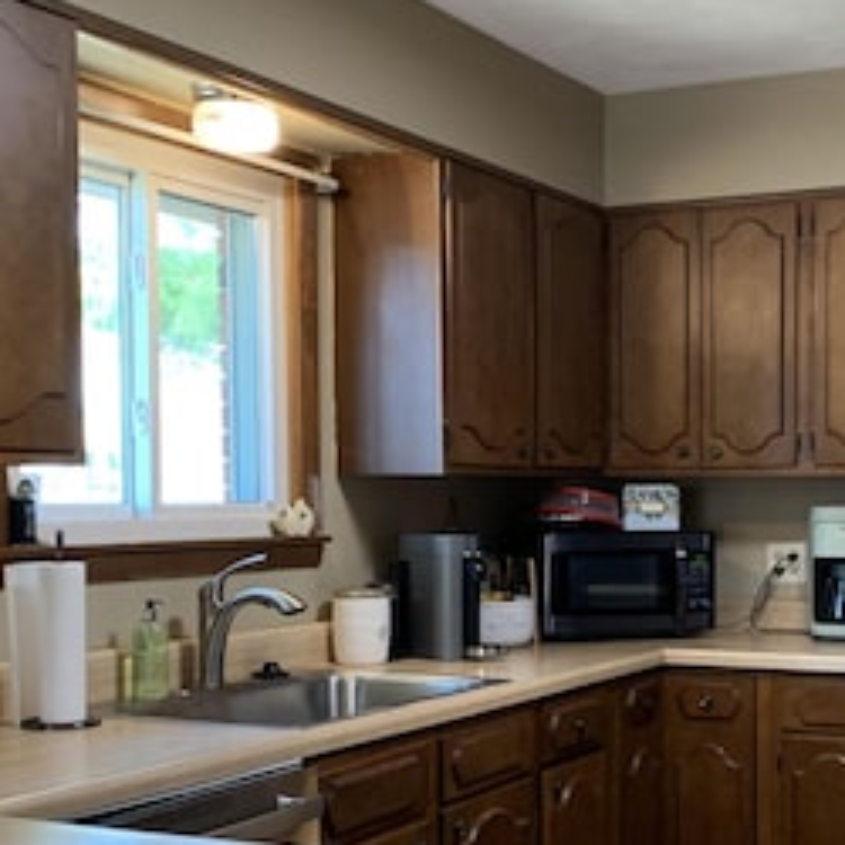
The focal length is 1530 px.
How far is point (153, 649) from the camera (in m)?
3.04
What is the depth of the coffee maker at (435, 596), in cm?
379.3
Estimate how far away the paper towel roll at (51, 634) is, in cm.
262.1
